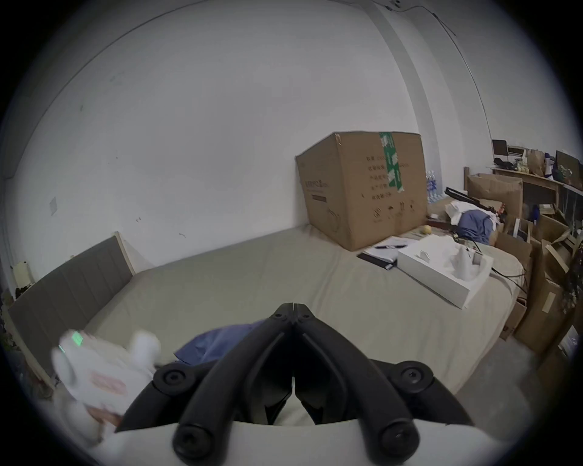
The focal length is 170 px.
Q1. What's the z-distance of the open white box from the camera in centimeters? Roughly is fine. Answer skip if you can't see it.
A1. approx. 33 cm

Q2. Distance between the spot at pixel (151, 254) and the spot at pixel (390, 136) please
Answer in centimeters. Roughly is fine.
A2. approx. 169 cm

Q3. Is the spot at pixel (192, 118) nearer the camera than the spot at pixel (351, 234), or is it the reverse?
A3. the spot at pixel (351, 234)

